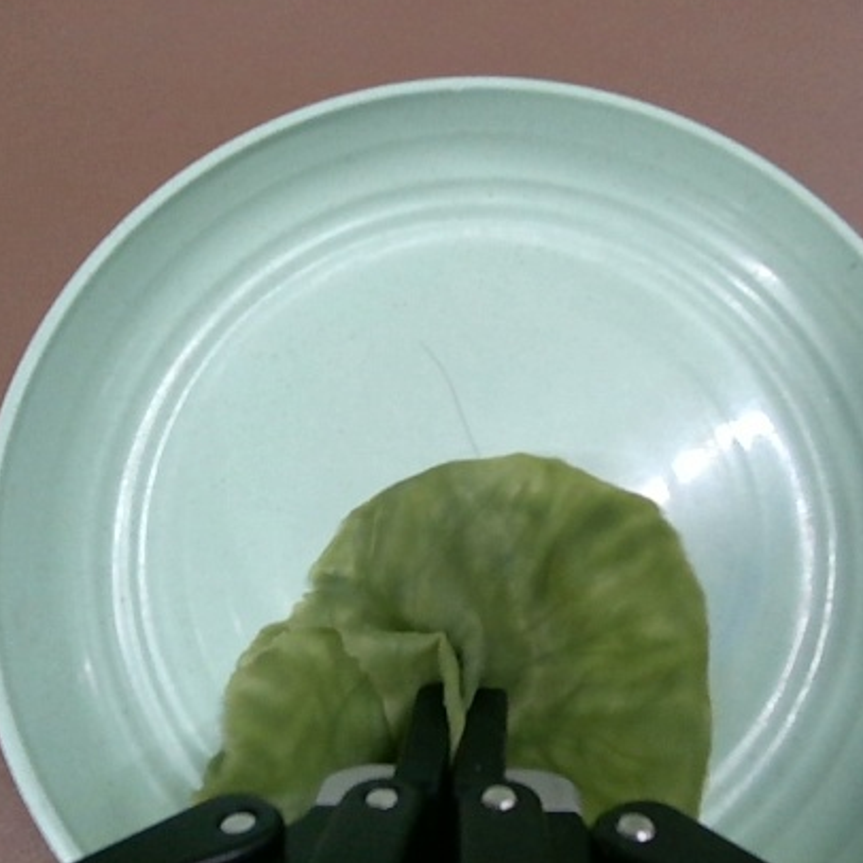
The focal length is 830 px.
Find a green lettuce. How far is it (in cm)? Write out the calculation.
Pixel: (540, 604)
Edges: (258, 633), (708, 639)
Span in pixels = sqrt((708 - 258)^2 + (639 - 633)^2) = 450 px
True span ≈ 9.0 cm
Depth = focal length * true span / span in pixels = 830 * 9.0 / 450 = 16.6 cm
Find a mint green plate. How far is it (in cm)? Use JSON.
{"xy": [147, 356], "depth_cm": 17.8}
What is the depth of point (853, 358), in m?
0.185
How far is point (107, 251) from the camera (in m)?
0.171
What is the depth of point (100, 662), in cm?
15.6
